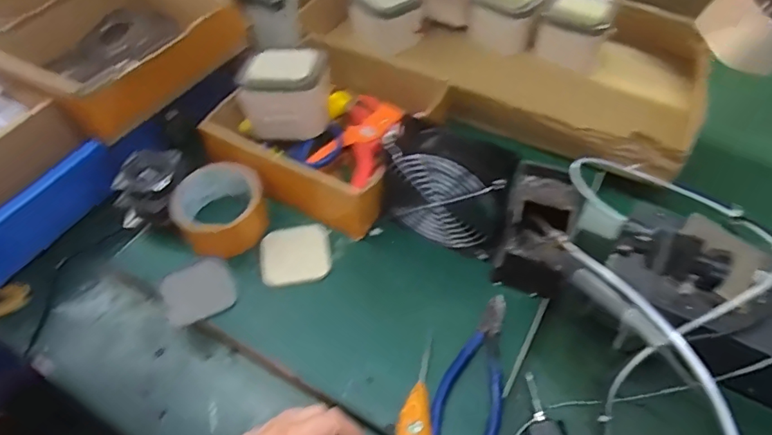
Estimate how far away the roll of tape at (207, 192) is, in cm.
51.7
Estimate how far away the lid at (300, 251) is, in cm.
51.1
